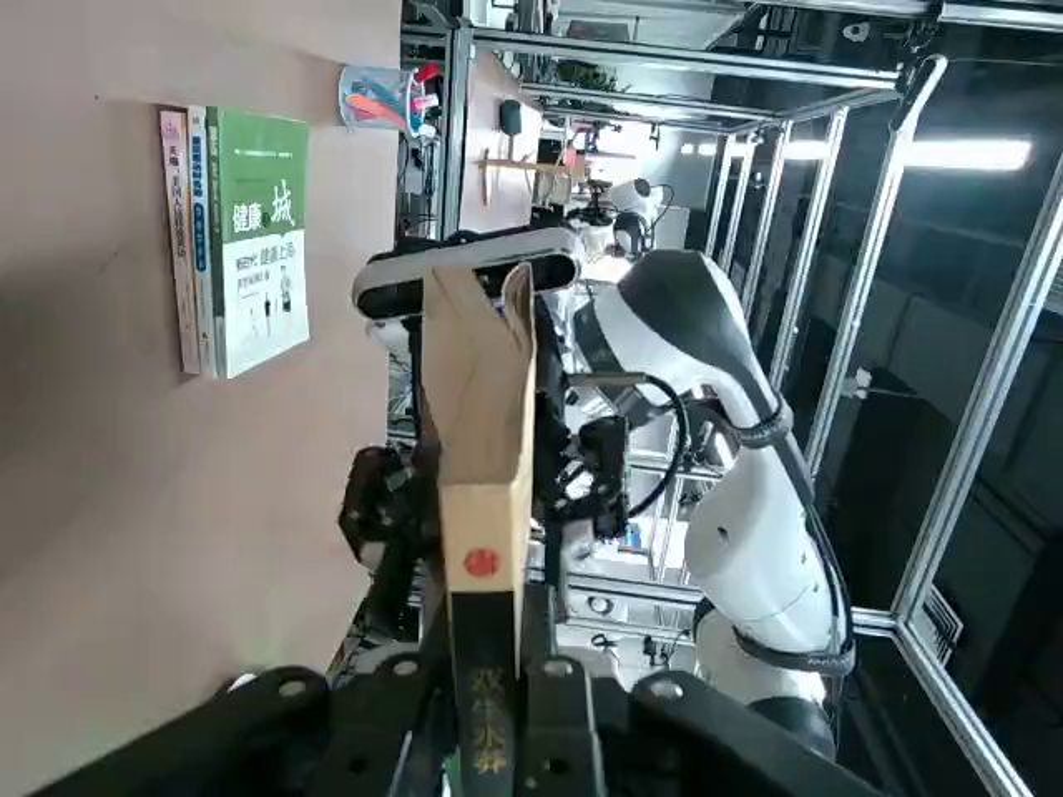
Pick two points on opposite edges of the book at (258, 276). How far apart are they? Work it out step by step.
Physical size ≈ 23.6 cm
Opposite edges: (258, 115), (258, 364)
Size in the image = 364 − 115 = 249 px
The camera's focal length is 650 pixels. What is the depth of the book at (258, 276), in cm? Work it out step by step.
Depth = focal length × physical size ÷ size in the image = 650 × 23.6 ÷ 249 = 61.6 cm
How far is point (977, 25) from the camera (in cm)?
102.1
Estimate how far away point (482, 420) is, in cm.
10.2
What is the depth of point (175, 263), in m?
0.563
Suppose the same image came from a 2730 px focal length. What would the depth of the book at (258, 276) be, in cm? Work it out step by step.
Depth = focal length × physical size ÷ size in the image = 2730 × 23.6 ÷ 249 = 258.7 cm
